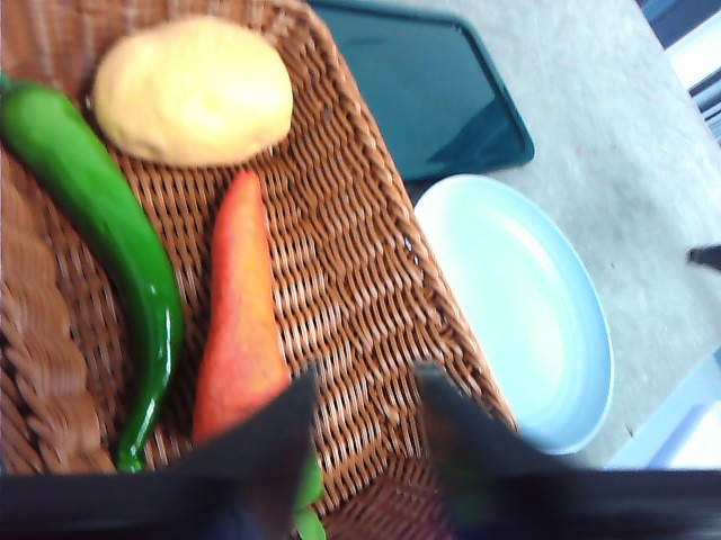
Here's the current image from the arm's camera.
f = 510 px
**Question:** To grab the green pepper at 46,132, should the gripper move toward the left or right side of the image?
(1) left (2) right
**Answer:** (1) left

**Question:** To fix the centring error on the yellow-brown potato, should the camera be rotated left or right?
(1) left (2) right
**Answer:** (1) left

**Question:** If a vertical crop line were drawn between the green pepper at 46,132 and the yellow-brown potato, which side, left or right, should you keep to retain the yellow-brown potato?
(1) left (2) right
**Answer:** (2) right

